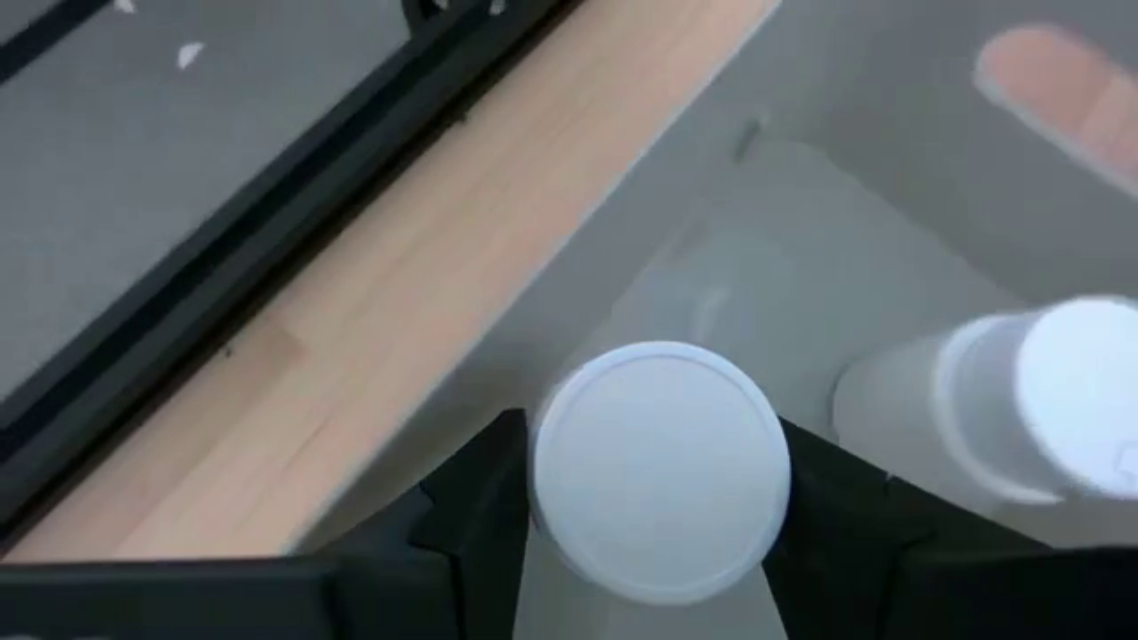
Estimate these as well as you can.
Query: Set the gripper width for the white-capped pill bottle at (662, 470): how wide is it? A rough figure will do.
Result: The white-capped pill bottle at (662, 470): about 4 centimeters.
